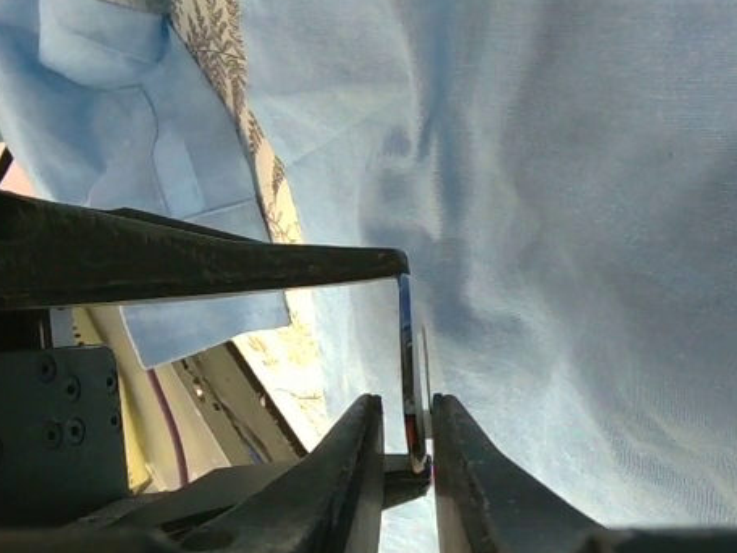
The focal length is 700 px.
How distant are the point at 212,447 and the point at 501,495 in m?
0.462

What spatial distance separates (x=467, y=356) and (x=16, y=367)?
10.4 cm

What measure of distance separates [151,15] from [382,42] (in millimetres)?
161

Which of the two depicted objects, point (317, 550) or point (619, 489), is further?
point (619, 489)

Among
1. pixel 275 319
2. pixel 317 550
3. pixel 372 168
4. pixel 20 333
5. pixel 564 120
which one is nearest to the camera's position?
pixel 317 550

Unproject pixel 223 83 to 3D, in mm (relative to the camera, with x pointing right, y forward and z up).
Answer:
(-56, 280, 75)

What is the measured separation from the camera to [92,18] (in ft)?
0.910

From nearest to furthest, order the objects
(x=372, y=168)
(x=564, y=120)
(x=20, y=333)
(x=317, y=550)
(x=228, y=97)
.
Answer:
(x=317, y=550)
(x=564, y=120)
(x=20, y=333)
(x=372, y=168)
(x=228, y=97)

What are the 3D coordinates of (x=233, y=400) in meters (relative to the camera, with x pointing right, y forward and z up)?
(-0.081, 0.424, -0.075)

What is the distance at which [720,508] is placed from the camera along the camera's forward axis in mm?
126

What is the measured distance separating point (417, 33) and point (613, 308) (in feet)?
0.236

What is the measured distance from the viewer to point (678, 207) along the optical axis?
0.115m

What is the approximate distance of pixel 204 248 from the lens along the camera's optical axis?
0.133m

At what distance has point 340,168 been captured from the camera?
0.207 meters

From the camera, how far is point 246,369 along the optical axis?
39.0 centimetres

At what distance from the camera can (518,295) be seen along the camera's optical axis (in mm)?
158

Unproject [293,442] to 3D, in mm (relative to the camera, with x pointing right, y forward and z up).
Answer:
(-38, 359, -86)

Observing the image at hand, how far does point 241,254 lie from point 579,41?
0.239ft

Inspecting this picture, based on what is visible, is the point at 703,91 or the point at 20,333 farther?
the point at 20,333

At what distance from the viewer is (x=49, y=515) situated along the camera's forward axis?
15.1 centimetres

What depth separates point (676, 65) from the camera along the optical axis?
108mm

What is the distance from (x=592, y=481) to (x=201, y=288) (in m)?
0.097

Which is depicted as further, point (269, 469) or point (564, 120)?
point (269, 469)
